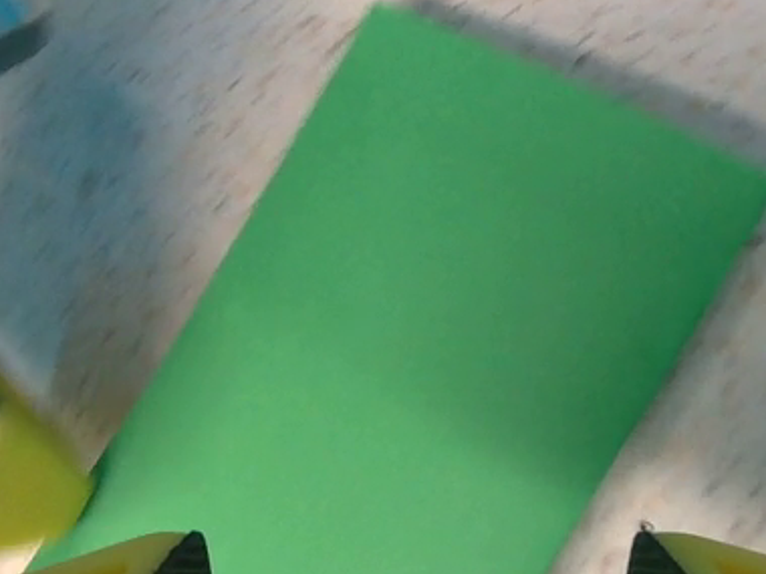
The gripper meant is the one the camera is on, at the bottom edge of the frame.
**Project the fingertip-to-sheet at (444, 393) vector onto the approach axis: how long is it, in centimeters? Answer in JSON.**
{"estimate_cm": 7.1}

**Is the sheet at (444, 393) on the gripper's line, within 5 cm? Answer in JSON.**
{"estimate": true}

